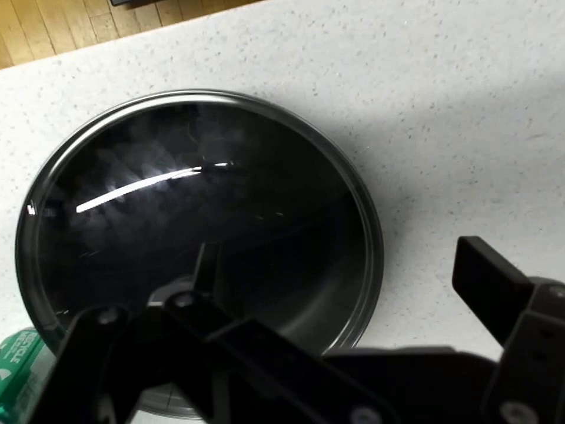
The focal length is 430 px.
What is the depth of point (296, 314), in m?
0.409
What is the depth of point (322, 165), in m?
0.353
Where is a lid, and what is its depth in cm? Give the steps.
Location: (196, 168)
Edge pixels: (20, 218), (377, 223)
Apparent span = sqrt((377 - 20)^2 + (223 - 218)^2) = 357 px
Physical span: about 27.1 cm
Distance = focal length * physical span / apparent span = 430 * 27.1 / 357 = 32.6 cm
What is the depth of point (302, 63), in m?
0.346
